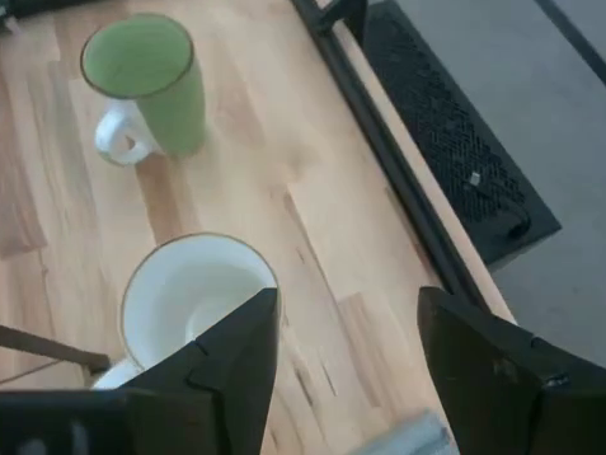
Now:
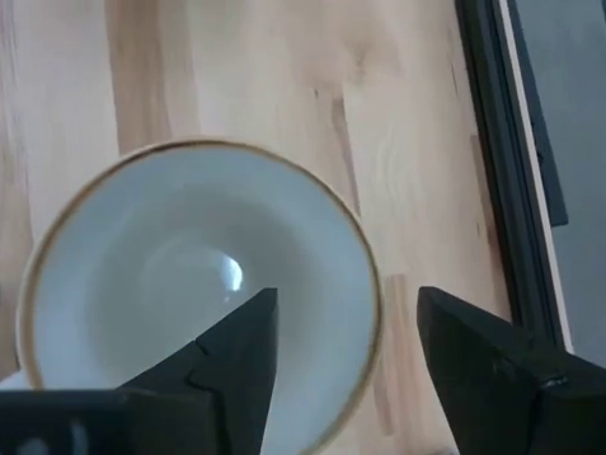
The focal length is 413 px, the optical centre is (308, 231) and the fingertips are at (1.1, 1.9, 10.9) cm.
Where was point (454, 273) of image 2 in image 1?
[394, 283]
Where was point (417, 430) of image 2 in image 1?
[398, 402]
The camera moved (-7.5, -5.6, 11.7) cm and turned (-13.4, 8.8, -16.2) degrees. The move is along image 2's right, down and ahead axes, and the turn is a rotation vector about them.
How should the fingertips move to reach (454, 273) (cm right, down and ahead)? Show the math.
Match in image 1: (394, 283)
Lens distortion: small
Without the rotation = (394, 283) rotated by (13.4, -8.8, 16.2) degrees = (326, 200)
Shift in x = 326 - 454 = -128 px
Pixels from centre = 326 - 308 = 18 px
Depth = (focal length * move right - pixels from centre * move ahead) / shift = (413 * (-7.5) - 18 * 11.7) / (-128) = (-3097.5 - 210.6) / (-128) = -3308.1 / (-128) = 25.8 cm
Right of the camera = (x - centre x) * depth / focal length = (454 - 308) * 25.8 / 413 = 9.1 cm
Down from the camera = (y - centre y) * depth / focal length = (273 - 231) * 25.8 / 413 = 2.6 cm
Offset = (right, down, depth) - fingertips = (9.1, 2.6, 25.8) - (1.1, 1.9, 10.9) = (8.0, 0.7, 14.9) cm
If I closed now, would that point be between the fingertips? no
